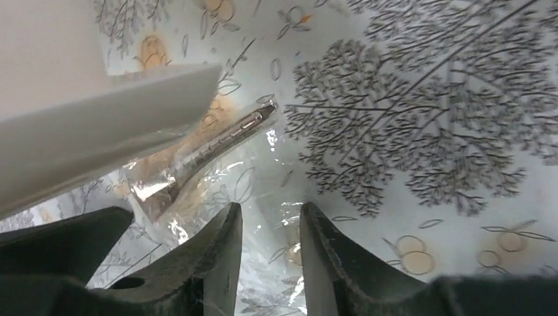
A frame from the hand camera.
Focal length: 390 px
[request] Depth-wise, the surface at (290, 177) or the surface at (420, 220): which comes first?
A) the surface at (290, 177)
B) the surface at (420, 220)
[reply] B
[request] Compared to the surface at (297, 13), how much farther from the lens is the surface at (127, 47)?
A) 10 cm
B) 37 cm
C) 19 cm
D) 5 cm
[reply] D
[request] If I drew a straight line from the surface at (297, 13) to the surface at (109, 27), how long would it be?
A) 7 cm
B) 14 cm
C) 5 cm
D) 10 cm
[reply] D
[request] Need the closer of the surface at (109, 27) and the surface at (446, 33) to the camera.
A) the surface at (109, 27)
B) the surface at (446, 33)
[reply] B
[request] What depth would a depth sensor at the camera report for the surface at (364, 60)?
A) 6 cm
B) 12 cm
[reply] B
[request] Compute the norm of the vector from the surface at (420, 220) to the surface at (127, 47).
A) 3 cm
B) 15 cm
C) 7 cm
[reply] B
